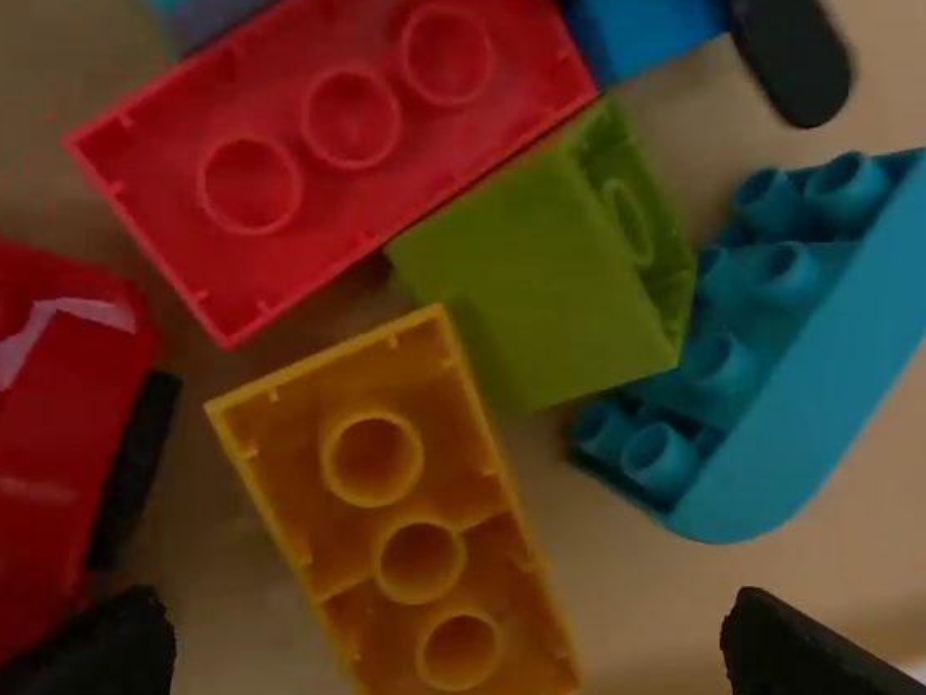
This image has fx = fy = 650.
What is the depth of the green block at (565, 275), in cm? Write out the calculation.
Real span ≈ 3.2 cm
Edges: (497, 175), (635, 379)
Apparent span = √((635 - 497)² + (379 - 175)²) = 246 px
Depth = focal length · real span / apparent span = 650 · 3.2 / 246 = 8.5 cm
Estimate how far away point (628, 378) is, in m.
0.086
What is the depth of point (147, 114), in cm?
8.0
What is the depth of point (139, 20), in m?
0.088
